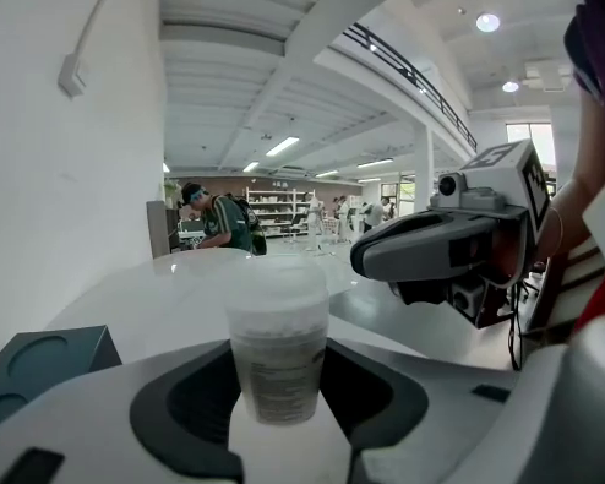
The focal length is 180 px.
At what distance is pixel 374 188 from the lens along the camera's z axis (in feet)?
16.132

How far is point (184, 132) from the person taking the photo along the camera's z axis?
2.781m

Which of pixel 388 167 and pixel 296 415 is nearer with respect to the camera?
pixel 296 415

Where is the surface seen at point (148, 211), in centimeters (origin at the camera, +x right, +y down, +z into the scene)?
(-106.6, -22.8, 103.5)

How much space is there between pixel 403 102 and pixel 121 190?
312.8cm

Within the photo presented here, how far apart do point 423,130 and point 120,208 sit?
141.93 inches

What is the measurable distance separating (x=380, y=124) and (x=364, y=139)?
764 mm

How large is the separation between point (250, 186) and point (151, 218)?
3.736m

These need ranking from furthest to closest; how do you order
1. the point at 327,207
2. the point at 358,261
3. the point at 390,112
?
the point at 327,207 → the point at 390,112 → the point at 358,261

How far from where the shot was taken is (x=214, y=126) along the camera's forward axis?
2852mm

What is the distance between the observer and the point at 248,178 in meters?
4.521

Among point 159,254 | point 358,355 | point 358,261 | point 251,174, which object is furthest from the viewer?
point 251,174

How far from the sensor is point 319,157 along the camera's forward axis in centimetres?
458.2

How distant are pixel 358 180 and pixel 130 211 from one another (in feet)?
17.969

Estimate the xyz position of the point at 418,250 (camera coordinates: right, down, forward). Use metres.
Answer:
(0.068, 0.005, 0.102)

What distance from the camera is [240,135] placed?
3233mm

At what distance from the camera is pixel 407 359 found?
6.0cm

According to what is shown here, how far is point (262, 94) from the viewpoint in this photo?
2123 mm

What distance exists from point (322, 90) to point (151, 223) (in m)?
2.683

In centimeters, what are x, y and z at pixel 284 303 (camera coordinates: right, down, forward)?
(-0.7, 2.4, 6.9)

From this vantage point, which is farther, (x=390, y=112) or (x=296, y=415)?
(x=390, y=112)

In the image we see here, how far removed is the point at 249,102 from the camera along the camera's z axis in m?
2.344
